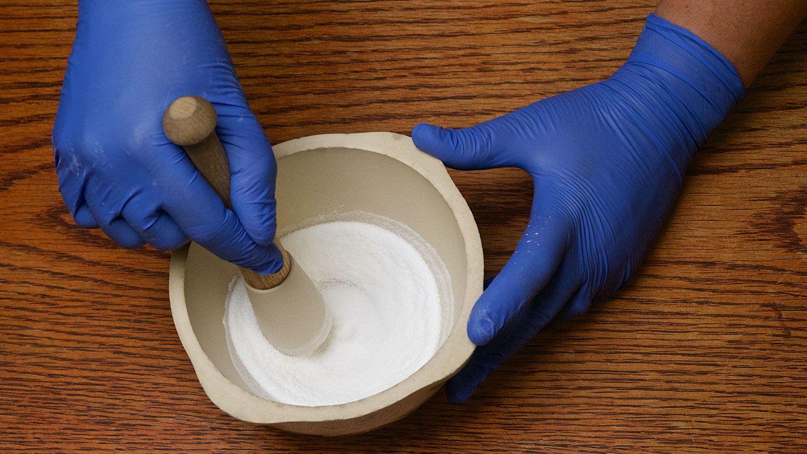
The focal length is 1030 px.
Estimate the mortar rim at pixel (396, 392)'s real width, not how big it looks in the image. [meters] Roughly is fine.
0.14 m
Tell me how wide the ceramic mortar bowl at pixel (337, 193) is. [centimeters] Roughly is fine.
16 cm
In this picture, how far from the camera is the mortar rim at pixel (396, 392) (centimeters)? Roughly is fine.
43 cm
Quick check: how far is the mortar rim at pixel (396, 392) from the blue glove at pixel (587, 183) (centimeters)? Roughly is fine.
16 cm
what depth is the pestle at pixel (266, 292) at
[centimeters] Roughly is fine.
48 cm
